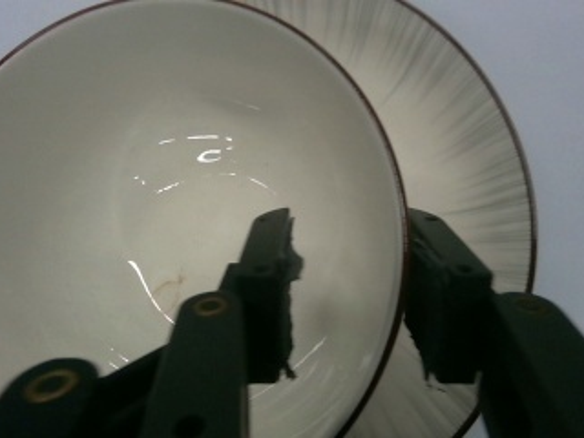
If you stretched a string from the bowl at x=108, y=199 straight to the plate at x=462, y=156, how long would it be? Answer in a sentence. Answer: I get 11.7 cm.
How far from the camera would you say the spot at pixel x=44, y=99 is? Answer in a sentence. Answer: It's 10.7 cm away.
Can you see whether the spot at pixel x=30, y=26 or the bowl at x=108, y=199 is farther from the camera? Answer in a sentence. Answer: That would be the spot at pixel x=30, y=26.
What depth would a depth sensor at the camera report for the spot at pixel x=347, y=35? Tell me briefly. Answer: Roughly 14.3 cm.
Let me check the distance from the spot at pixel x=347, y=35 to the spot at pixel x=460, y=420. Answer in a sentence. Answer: I'd say 13.0 cm.
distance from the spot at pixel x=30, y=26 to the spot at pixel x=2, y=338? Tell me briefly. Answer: ~16.4 cm
